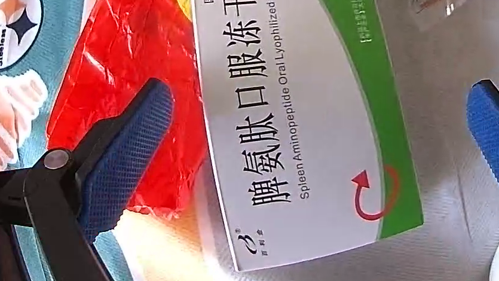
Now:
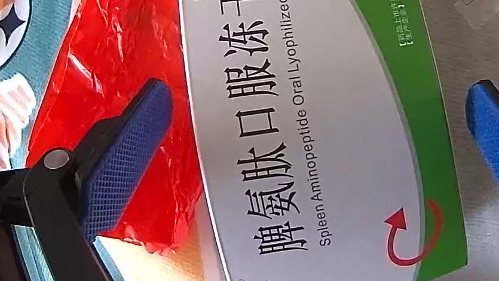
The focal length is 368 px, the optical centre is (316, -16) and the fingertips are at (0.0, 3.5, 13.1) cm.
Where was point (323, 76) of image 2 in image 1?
[302, 62]
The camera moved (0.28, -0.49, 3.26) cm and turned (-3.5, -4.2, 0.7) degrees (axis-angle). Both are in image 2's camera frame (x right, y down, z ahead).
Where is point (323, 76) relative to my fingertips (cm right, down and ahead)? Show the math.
Same point in image 1: (302, 62)
Lens distortion: small
With the camera's turn undone = (302, 62) rotated by (3.5, 4.2, -0.7) degrees = (330, 39)
Parallax in y = 39 - 76 = -37 px
Pixels from centre = 39 - (-16) = 55 px
Depth = (focal length × move down - pixels from centre × move ahead) / parallax = (368 × (-0.49) - 55 × 3.26) / (-37) = (-180.32 - 179.3) / (-37) = -359.62 / (-37) = 9.7 cm
Right of the camera = (x - centre x) × depth / focal length = (323 - 316) × 9.7 / 368 = 0.2 cm
Down from the camera = (y - centre y) × depth / focal length = (76 - (-16)) × 9.7 / 368 = 2.4 cm
From the fingertips = (right, down, depth) - fingertips = (0.2, 2.4, 9.7) - (0.0, 3.5, 13.1) = (0.2, -1.1, -3.4) cm
Between the fingers? no
